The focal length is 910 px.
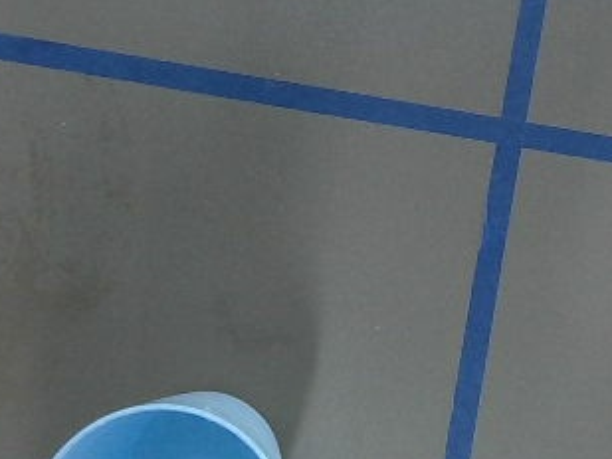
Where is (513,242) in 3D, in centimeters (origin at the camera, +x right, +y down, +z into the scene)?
(8.0, 0.5, 34.6)

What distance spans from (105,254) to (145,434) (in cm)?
6.9

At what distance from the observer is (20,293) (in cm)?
35.6

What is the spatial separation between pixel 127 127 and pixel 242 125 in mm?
43

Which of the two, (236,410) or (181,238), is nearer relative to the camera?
(236,410)

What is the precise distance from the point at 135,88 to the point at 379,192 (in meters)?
0.101

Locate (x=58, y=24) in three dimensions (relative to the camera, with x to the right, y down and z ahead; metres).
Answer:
(-0.093, -0.078, 0.354)

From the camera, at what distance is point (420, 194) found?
347mm

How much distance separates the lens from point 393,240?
34.8 centimetres

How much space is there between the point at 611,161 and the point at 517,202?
0.129ft

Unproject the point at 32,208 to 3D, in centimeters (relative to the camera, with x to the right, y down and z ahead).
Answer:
(-10.3, -0.8, 35.6)

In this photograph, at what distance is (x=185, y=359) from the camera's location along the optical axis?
13.91 inches

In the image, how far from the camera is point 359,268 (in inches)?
13.75

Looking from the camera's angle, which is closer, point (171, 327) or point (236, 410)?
point (236, 410)

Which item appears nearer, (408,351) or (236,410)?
(236,410)

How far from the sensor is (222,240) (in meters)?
0.352

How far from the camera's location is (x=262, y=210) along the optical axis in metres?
0.351

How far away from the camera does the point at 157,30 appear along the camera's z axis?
352 mm

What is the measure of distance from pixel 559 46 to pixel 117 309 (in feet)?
0.645

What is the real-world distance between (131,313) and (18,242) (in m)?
0.050

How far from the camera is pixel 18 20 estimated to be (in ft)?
1.164
